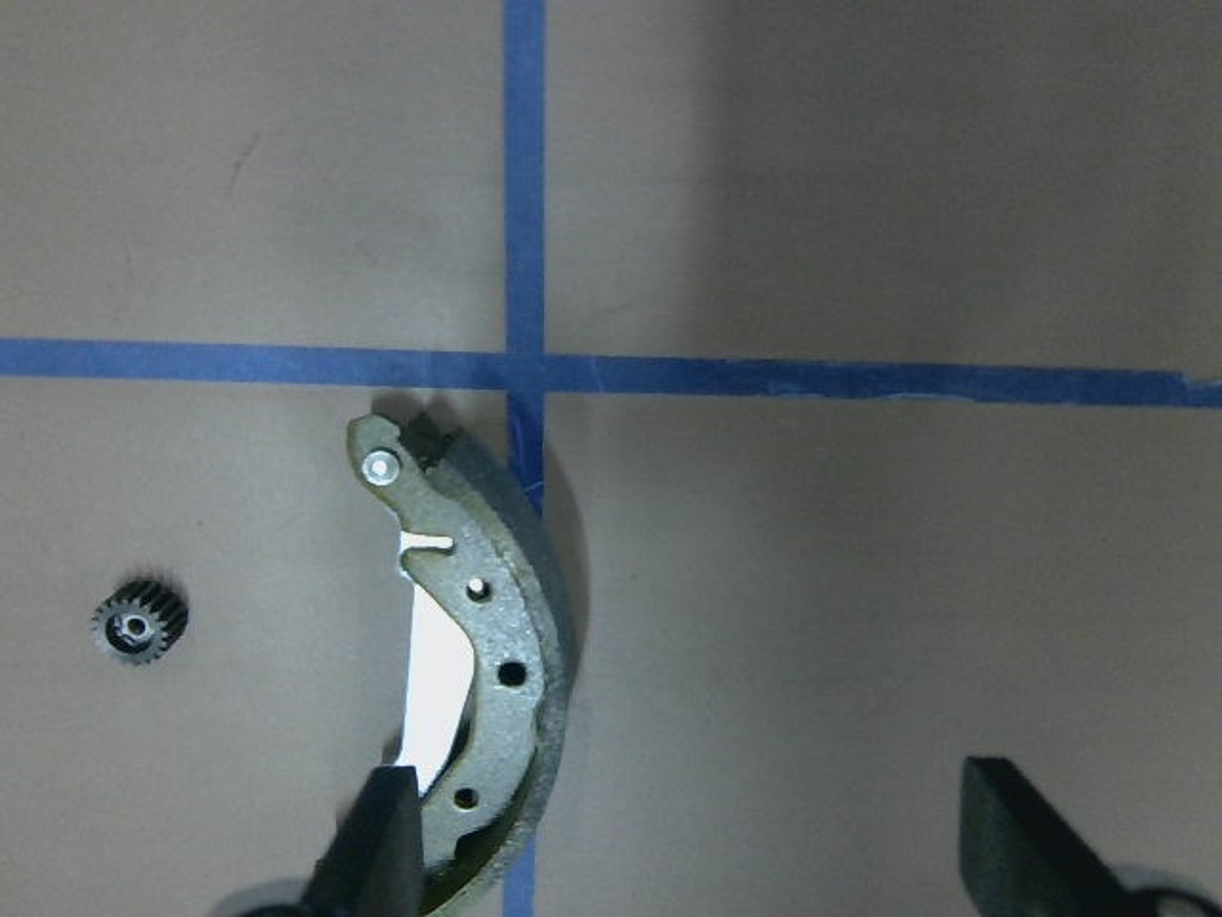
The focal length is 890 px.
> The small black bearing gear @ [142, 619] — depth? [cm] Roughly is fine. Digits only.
25
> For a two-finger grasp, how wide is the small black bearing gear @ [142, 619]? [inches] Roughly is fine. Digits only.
1
